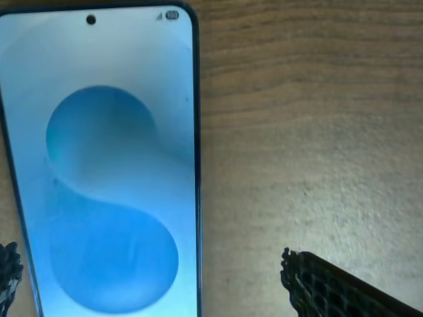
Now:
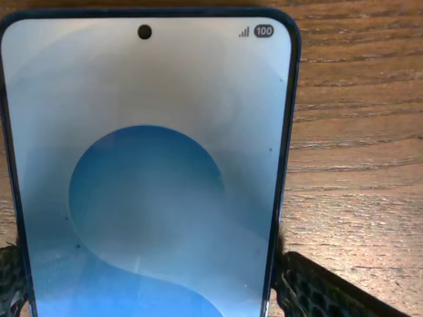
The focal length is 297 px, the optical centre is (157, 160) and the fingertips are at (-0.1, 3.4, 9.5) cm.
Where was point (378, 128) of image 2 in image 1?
[269, 76]
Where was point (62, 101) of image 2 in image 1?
[38, 74]
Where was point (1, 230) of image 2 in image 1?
out of view
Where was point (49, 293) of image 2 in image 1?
[38, 217]
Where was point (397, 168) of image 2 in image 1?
[286, 105]
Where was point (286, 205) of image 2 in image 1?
[211, 140]
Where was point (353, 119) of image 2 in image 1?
[249, 71]
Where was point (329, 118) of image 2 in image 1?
[233, 72]
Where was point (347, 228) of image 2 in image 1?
[259, 154]
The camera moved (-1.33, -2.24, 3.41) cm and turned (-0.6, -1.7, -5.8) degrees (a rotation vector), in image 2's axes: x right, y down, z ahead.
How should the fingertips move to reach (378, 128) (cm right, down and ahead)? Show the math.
In image 1: (269, 76)
Lens distortion: small
With the camera's turn undone = (269, 76) rotated by (0.6, 1.7, 5.8) degrees = (288, 84)
Shift in x = 288 - 378 = -90 px
Pixels from centre = 288 - 157 = 131 px
Depth = (focal length * move right - pixels from centre * move ahead) / shift = (297 * (-1.33) - 131 * 3.41) / (-90) = (-395.01 - 446.71) / (-90) = -841.72 / (-90) = 9.4 cm
Right of the camera = (x - centre x) * depth / focal length = (378 - 157) * 9.4 / 297 = 7.0 cm
Down from the camera = (y - centre y) * depth / focal length = (128 - 160) * 9.4 / 297 = -1.0 cm
Offset = (right, down, depth) - fingertips = (7.0, -1.0, 9.4) - (-0.1, 3.4, 9.5) = (7.1, -4.4, -0.1) cm
Would the fingertips close on that exact spot? no
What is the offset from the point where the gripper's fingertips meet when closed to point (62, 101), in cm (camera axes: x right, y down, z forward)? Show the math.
In image 1: (38, 74)
Lens distortion: small
With the camera's turn undone = (38, 74) rotated by (0.6, 1.7, 5.8) degrees = (57, 61)
Shift in y = 61 - 101 = -40 px
Pixels from centre = 61 - 160 = -99 px
Depth = (focal length * move down - pixels from centre * move ahead) / shift = (297 * (-2.24) - (-99) * 3.41) / (-40) = (-665.28 - (-337.59)) / (-40) = -327.69 / (-40) = 8.2 cm
Right of the camera = (x - centre x) * depth / focal length = (62 - 157) * 8.2 / 297 = -2.6 cm
Down from the camera = (y - centre y) * depth / focal length = (101 - 160) * 8.2 / 297 = -1.6 cm
Offset = (right, down, depth) - fingertips = (-2.6, -1.6, 8.2) - (-0.1, 3.4, 9.5) = (-2.5, -5.0, -1.3) cm
Would the fingertips close on that exact spot? no
